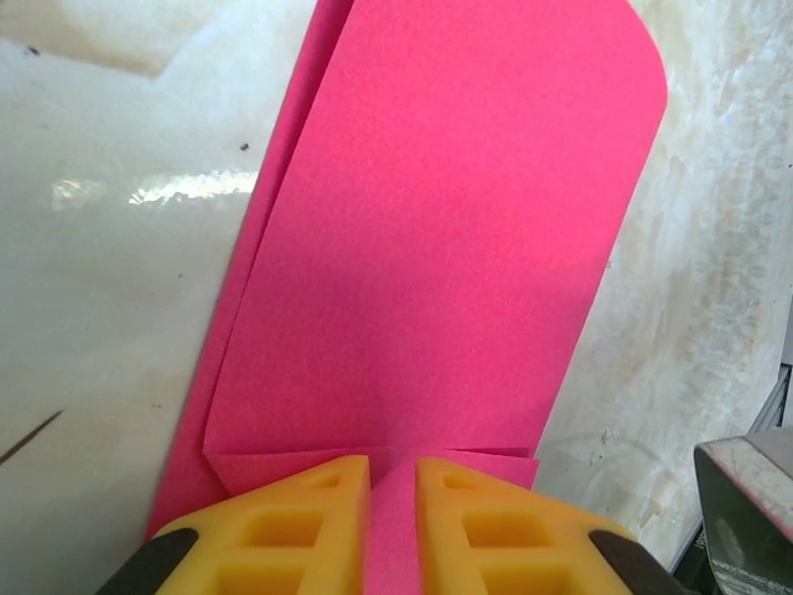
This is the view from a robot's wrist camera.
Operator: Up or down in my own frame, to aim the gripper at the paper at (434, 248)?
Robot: Up.
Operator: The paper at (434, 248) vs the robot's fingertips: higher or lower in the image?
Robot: Higher.
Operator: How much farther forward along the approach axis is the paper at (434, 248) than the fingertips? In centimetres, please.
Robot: Approximately 2.4 centimetres.
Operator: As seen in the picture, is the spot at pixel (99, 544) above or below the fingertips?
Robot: Below.
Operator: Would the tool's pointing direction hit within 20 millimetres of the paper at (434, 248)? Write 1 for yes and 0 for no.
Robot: 0
